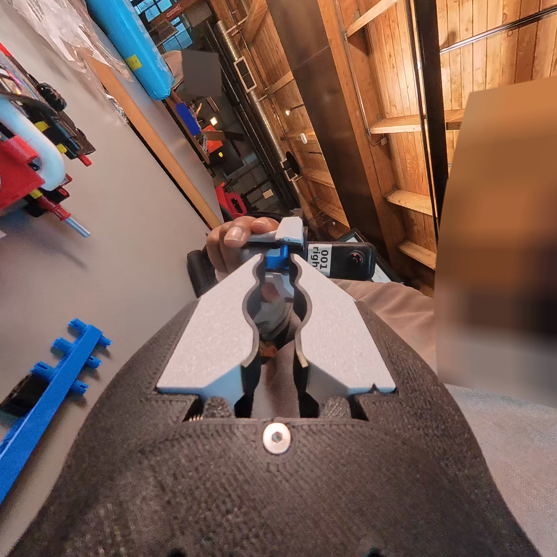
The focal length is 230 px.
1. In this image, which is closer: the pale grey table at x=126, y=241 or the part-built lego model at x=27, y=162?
part-built lego model
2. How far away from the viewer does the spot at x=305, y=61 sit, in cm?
365.4
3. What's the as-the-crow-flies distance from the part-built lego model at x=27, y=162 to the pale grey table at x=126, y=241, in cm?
15.0
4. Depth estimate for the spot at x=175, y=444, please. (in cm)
4.9
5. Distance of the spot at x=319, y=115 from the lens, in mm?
4154
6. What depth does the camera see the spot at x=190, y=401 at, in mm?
61
